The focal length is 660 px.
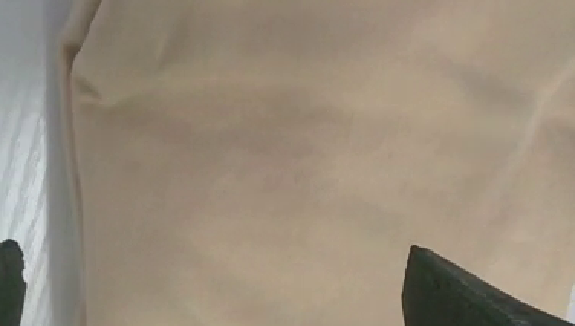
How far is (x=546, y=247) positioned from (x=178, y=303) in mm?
208

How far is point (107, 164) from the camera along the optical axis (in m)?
0.210

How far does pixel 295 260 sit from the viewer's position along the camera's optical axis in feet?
0.817

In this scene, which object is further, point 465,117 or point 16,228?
point 465,117

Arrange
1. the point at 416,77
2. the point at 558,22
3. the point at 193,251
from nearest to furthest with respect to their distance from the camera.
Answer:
the point at 193,251 → the point at 416,77 → the point at 558,22

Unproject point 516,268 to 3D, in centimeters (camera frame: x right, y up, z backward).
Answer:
(11.1, -5.2, -33.5)

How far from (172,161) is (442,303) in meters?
0.118

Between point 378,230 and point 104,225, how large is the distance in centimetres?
11.1

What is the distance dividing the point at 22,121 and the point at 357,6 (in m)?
0.118

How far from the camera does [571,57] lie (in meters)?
0.302

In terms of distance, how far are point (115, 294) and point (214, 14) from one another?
98 millimetres

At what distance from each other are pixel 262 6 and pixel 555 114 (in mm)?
175

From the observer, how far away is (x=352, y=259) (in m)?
0.263

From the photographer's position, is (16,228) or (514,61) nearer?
(16,228)

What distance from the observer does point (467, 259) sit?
307 millimetres

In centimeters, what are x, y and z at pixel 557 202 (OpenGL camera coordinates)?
(13.3, -2.0, -34.3)

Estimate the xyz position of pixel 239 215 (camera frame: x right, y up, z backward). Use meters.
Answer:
(-0.018, -0.019, -0.233)

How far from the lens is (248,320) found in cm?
24.3

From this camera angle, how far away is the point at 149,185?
216 mm

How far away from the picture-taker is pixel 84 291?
21.3 cm

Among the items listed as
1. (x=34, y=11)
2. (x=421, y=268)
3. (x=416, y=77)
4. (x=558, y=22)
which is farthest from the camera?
(x=558, y=22)

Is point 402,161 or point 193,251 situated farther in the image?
point 402,161

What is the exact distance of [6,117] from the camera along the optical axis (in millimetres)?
198
